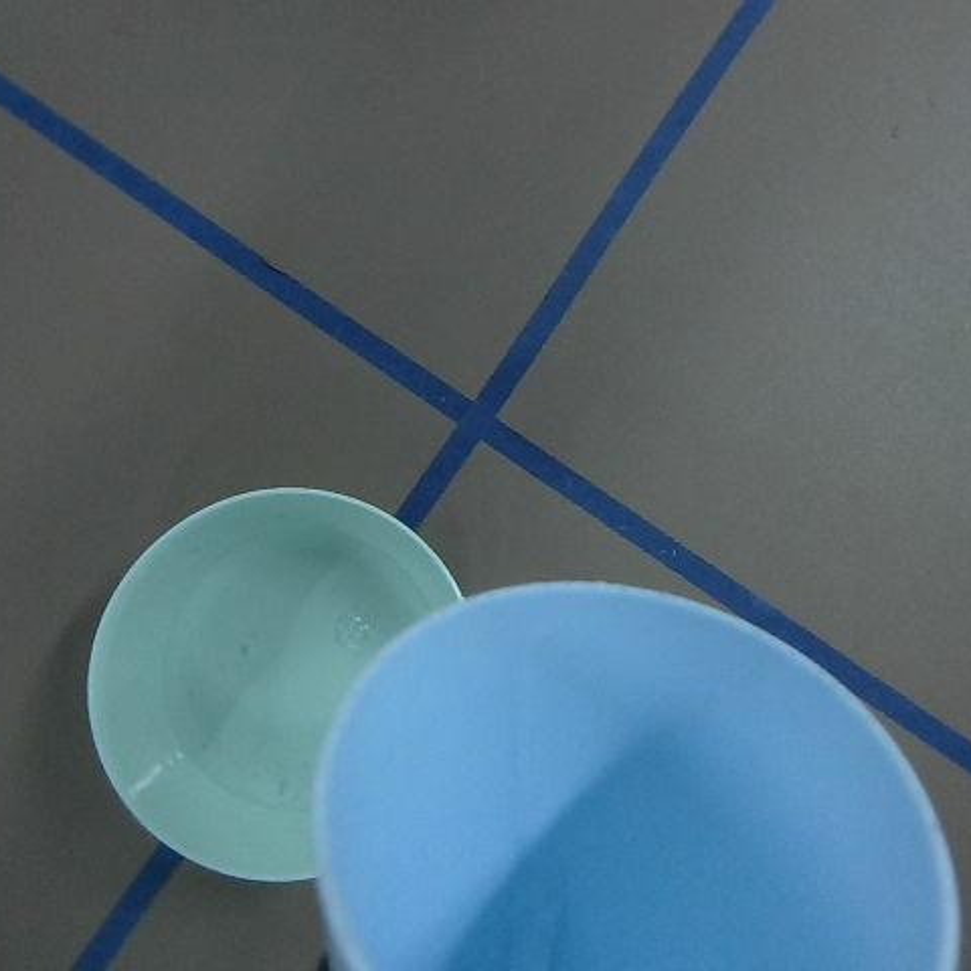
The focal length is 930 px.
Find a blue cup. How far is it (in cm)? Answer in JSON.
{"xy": [581, 777], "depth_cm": 15.6}
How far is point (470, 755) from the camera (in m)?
0.148
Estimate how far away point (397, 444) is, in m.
0.346
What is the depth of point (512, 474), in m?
0.347
